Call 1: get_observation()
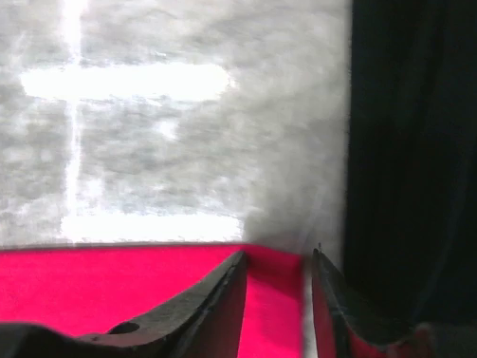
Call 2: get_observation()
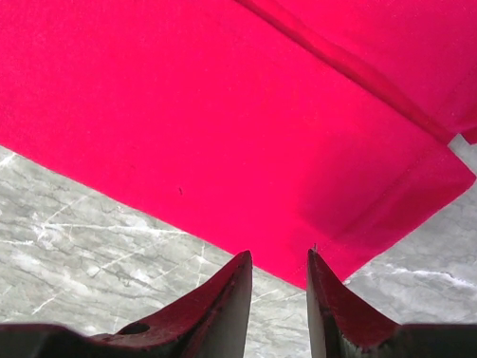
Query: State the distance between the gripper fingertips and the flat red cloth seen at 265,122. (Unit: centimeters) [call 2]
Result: 6
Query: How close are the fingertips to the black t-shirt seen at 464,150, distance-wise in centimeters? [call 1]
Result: 8
